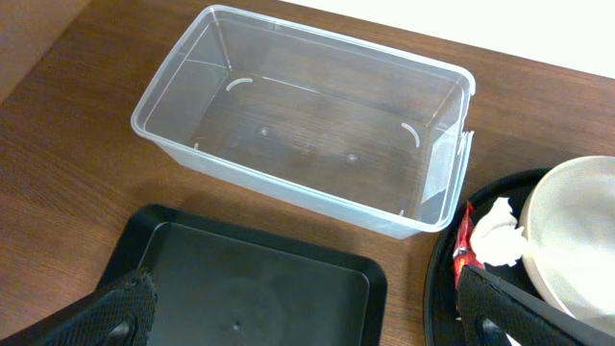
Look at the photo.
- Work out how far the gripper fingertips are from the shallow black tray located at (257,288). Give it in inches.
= 10
